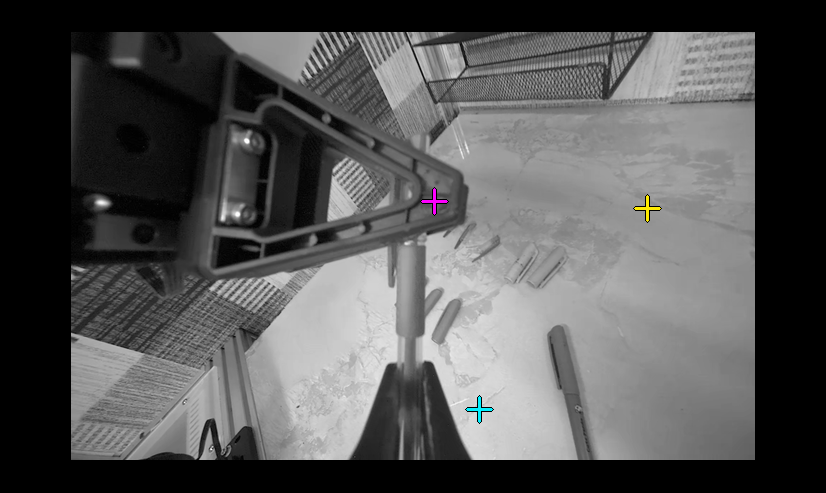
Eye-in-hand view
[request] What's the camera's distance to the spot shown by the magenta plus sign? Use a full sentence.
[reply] The distance between the lens and the spot shown by the magenta plus sign is 8.2 cm.
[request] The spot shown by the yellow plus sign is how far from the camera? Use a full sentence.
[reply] The camera sees the spot shown by the yellow plus sign at a depth of 28.3 cm.
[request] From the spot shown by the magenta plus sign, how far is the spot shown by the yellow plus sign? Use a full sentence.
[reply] The real-world distance between the spot shown by the magenta plus sign and the spot shown by the yellow plus sign is approximately 33.9 cm.
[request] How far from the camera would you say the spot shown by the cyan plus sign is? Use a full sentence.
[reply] Measured from the camera, the spot shown by the cyan plus sign is 24.6 cm away.
